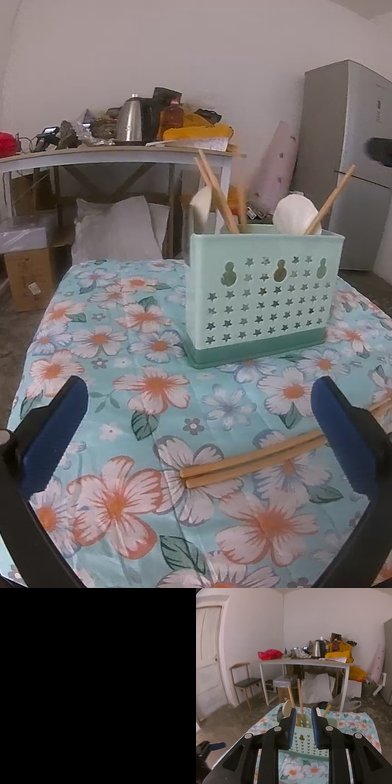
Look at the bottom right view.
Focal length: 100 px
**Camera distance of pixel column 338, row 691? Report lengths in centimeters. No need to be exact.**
146 centimeters from the camera.

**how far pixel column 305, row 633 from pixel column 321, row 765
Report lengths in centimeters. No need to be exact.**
roughly 230 centimeters

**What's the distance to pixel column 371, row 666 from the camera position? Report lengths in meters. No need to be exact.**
Estimated at 1.45 meters.

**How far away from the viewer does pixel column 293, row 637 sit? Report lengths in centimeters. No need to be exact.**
I'd estimate 215 centimeters.

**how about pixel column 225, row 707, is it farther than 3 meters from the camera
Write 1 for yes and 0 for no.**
0

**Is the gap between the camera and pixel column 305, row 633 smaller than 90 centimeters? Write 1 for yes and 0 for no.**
0

